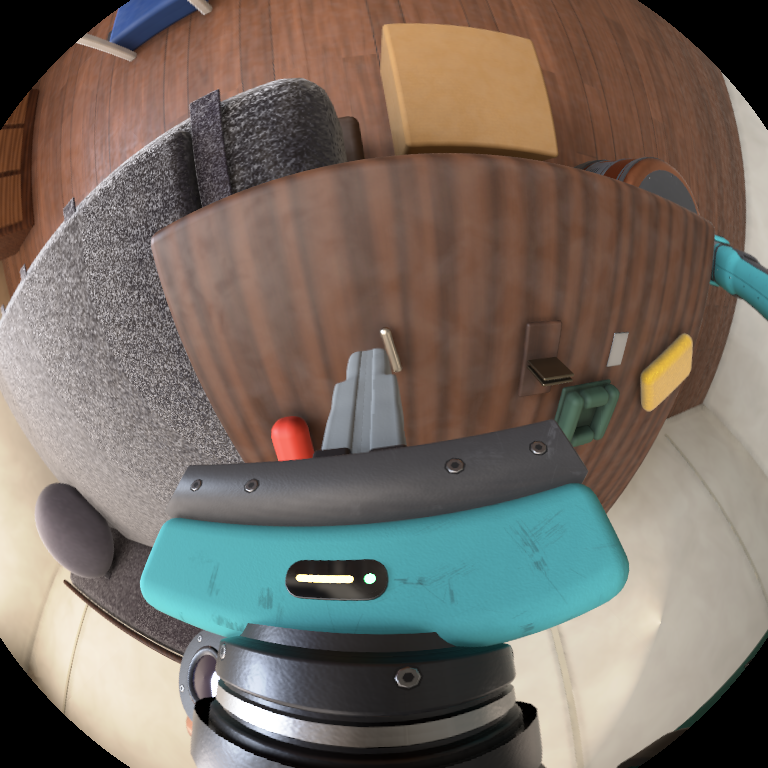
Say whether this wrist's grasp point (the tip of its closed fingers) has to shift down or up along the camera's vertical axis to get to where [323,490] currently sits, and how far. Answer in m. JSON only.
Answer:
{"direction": "down", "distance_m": 0.034}

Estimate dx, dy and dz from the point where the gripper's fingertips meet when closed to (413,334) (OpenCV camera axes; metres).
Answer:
(0.039, -0.043, 0.140)

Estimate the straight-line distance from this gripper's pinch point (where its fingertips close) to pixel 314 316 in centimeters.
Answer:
15.3

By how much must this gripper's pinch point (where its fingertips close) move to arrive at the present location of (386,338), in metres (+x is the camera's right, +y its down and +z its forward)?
(0.010, -0.036, 0.129)

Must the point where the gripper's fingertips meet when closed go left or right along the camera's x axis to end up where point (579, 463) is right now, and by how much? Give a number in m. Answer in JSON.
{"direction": "right", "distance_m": 0.051}

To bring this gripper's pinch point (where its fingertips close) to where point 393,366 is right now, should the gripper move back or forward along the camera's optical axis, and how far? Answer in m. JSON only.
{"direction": "forward", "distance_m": 0.147}

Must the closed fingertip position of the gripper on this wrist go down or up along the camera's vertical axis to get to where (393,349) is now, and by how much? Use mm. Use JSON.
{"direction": "up", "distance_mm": 26}

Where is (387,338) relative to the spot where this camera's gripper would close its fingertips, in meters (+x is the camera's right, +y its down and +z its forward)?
(0.011, -0.037, 0.129)

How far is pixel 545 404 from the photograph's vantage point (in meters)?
0.352

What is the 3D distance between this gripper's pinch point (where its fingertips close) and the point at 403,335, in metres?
0.149

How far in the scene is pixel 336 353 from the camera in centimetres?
30.1

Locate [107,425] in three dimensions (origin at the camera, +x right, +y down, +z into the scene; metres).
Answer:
(-0.805, 0.121, 0.513)

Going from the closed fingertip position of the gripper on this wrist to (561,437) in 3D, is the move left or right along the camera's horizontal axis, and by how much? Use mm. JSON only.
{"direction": "right", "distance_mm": 51}

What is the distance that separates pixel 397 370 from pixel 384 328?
5.0 centimetres

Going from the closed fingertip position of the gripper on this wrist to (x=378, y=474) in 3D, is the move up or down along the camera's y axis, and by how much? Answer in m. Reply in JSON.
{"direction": "down", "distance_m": 0.030}

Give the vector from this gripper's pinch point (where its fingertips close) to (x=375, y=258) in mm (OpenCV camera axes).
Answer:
(-1, -110, 96)

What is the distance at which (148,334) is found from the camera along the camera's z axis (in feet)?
1.279

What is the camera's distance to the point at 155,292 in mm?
350
